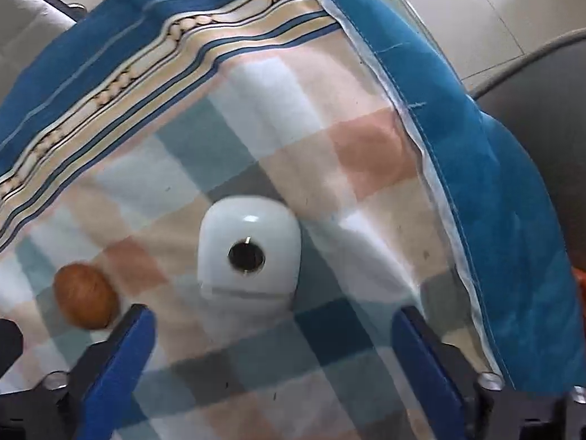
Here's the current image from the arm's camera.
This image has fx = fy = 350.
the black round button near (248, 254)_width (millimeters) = 15
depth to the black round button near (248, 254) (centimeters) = 14
